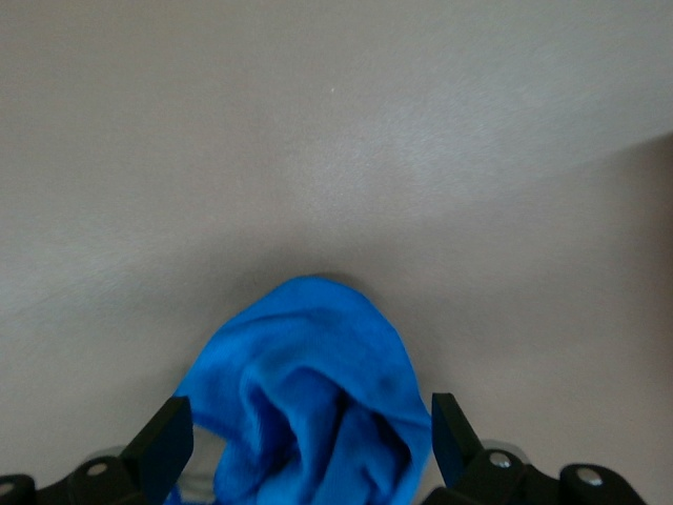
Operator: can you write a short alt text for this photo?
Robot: a bunched-up blue cloth on a plain pale surface between two black gripper fingers.
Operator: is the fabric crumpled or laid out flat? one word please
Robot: crumpled
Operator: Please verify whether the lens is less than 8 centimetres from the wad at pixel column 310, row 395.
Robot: no
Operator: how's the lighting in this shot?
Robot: soft and a bit dim
